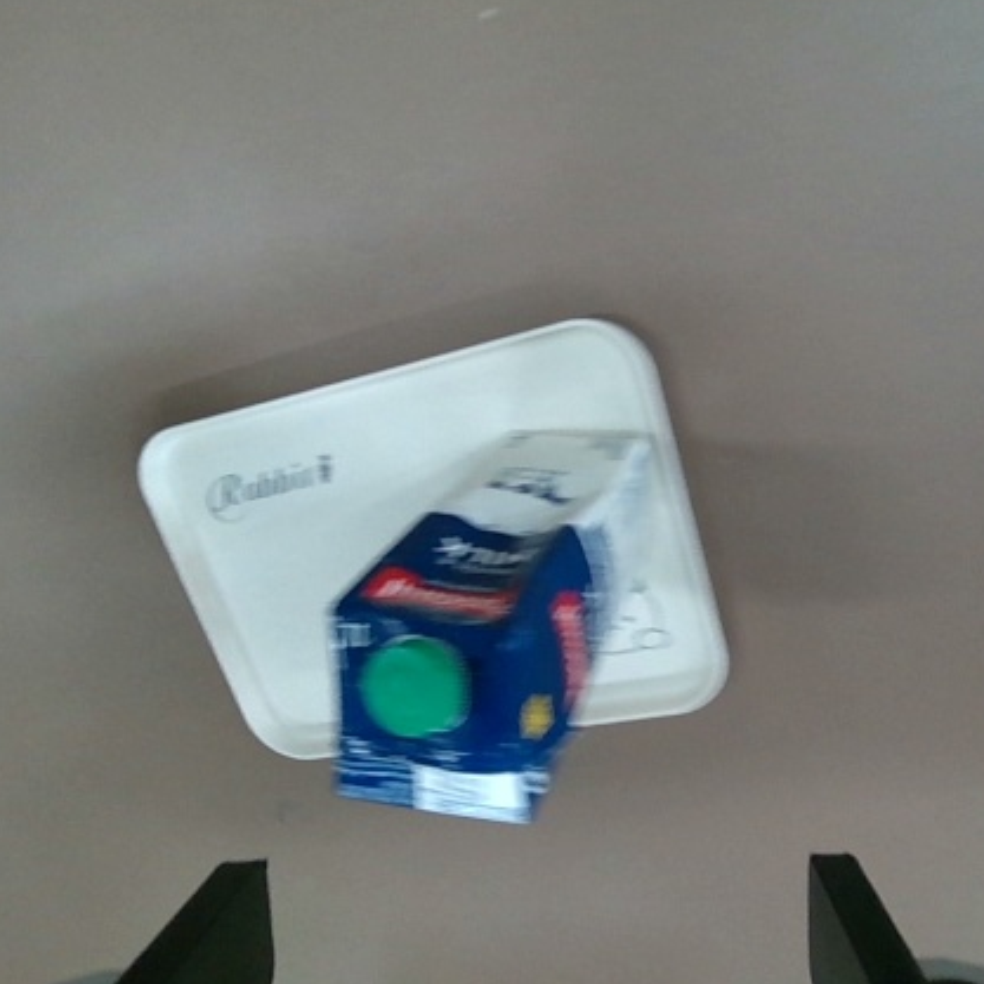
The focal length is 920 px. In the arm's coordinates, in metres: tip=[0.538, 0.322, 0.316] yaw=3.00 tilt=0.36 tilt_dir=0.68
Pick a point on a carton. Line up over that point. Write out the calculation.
Carton: at (466, 668)
Going straight down, the gripper lands at: (727, 429)
Gap right in the image ~ -0.060 m
Gap up in the image ~ -0.030 m
Image right, in the arm's axes = (cos(yaw), sin(yaw)) = (cos(3.00), sin(3.00)) = (-0.990, 0.141)
Image up, in the arm's axes = (-sin(yaw), cos(yaw)) = (-0.141, -0.990)
Move = gap right * image right + gap up * image up = -0.060 * (-0.990, 0.141) + (-0.030) * (-0.141, -0.990) = (0.064, 0.021) m
New position = tip + move = (0.538, 0.322) + (0.064, 0.021) = (0.602, 0.343) m
Distance to move = sqrt(0.064**2 + 0.021**2) = 0.067 m
Already lined up (within 0.02 m)? 0.067 >= 0.02, so no
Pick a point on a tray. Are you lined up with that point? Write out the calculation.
Tray: at (291, 560)
Going straight down, the gripper lands at: (727, 429)
Gap right in the image ~ -0.247 m
Gap up in the image ~ -0.088 m
Image right, in the arm's axes = (cos(yaw), sin(yaw)) = (cos(3.00), sin(3.00)) = (-0.990, 0.141)
Image up, in the arm's axes = (-sin(yaw), cos(yaw)) = (-0.141, -0.990)
Move = gap right * image right + gap up * image up = -0.247 * (-0.990, 0.141) + (-0.088) * (-0.141, -0.990) = (0.257, 0.052) m
New position = tip + move = (0.538, 0.322) + (0.257, 0.052) = (0.795, 0.374) m
Distance to move = sqrt(0.257**2 + 0.052**2) = 0.262 m
Lined up (within 0.02 m)? 0.262 >= 0.02, so no
